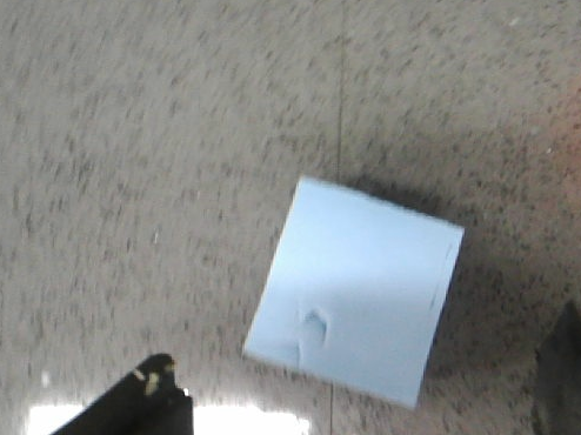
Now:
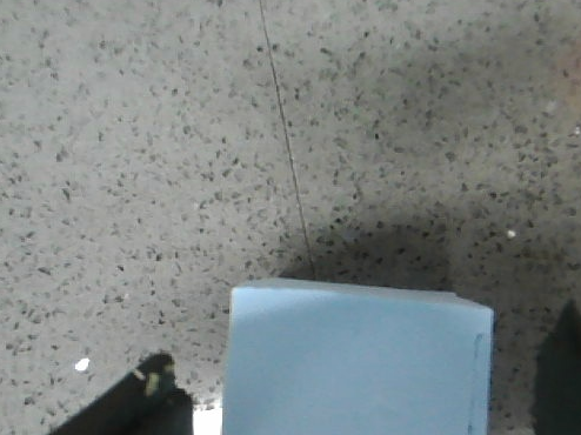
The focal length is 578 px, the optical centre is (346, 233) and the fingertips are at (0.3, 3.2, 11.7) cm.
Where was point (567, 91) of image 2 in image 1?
[548, 122]
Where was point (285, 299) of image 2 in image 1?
[329, 196]
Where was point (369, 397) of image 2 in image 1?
[372, 268]
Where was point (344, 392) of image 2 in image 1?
[356, 261]
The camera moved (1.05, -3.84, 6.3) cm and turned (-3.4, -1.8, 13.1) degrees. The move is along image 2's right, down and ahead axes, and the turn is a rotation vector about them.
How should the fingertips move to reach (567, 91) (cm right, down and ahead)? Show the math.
In image 1: (548, 122)
Lens distortion: small
Corrected for the turn = (548, 122) rotated by (3.4, 1.8, -13.1) degrees = (536, 38)
Shift in y = 38 - 91 = -53 px
Pixels from centre = 38 - 233 = -195 px
Depth = (focal length * move down - pixels from centre * move ahead) / shift = (578 * (-3.84) - (-195) * 6.3) / (-53) = (-2219.52 - (-1228.5)) / (-53) = -991.02 / (-53) = 18.7 cm
Right of the camera = (x - centre x) * depth / focal length = (567 - 346) * 18.7 / 578 = 7.1 cm
Down from the camera = (y - centre y) * depth / focal length = (91 - 233) * 18.7 / 578 = -4.6 cm
From the fingertips = (right, down, depth) - fingertips = (7.1, -4.6, 18.7) - (0.3, 3.2, 11.7) = (6.8, -7.8, 7.0) cm
If I closed now, would that point be between the fingertips? no
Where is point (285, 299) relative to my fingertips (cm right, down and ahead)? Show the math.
In image 1: (329, 196)
Lens distortion: small
Corrected for the turn = (329, 196) rotated by (3.4, 1.8, -13.1) degrees = (335, 165)
Shift in y = 165 - 299 = -134 px
Pixels from centre = 165 - 233 = -68 px
Depth = (focal length * move down - pixels from centre * move ahead) / shift = (578 * (-3.84) - (-68) * 6.3) / (-134) = (-2219.52 - (-428.4)) / (-134) = -1791.12 / (-134) = 13.4 cm
Right of the camera = (x - centre x) * depth / focal length = (285 - 346) * 13.4 / 578 = -1.4 cm
Down from the camera = (y - centre y) * depth / focal length = (299 - 233) * 13.4 / 578 = 1.5 cm
From the fingertips = (right, down, depth) - fingertips = (-1.4, 1.5, 13.4) - (0.3, 3.2, 11.7) = (-1.7, -1.7, 1.7) cm
If I closed now, would that point be between the fingertips? no
